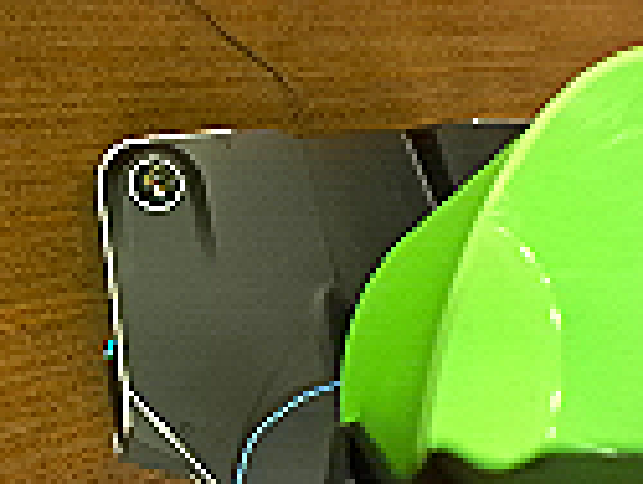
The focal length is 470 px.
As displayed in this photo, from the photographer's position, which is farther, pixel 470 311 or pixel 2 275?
pixel 2 275

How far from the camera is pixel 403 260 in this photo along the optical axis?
5.63 inches

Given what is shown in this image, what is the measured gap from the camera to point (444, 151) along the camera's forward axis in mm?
612

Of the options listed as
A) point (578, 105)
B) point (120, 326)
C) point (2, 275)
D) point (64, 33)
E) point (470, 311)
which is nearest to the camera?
point (578, 105)

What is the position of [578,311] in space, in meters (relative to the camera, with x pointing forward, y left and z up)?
(0.185, -0.097, -0.027)

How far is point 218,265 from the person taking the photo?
459 mm

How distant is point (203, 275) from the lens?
1.479 feet

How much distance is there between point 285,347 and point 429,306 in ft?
1.158

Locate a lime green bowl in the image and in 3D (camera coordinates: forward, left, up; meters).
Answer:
[583,290], at (0.183, -0.098, -0.018)

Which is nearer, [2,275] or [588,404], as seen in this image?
[588,404]

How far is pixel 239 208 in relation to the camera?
1.594 ft

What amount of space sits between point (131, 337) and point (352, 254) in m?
0.260

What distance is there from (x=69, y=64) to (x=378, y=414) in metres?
0.755

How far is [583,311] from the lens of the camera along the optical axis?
0.185m

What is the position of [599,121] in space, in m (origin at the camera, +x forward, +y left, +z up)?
(0.151, -0.085, 0.037)

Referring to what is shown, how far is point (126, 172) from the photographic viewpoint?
44.7 cm

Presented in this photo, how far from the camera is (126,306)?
0.419 meters

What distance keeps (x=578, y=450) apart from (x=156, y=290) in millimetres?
358
